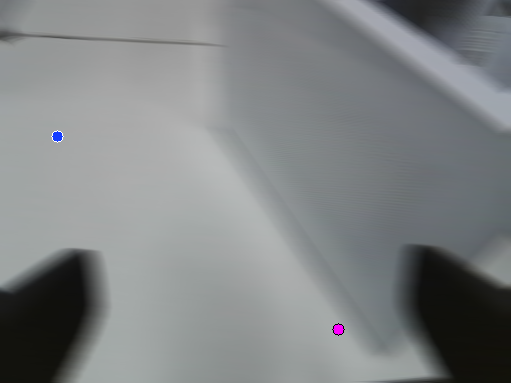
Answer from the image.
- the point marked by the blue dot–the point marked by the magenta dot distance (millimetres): 347
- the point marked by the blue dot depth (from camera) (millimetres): 513
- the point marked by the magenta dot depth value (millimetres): 388
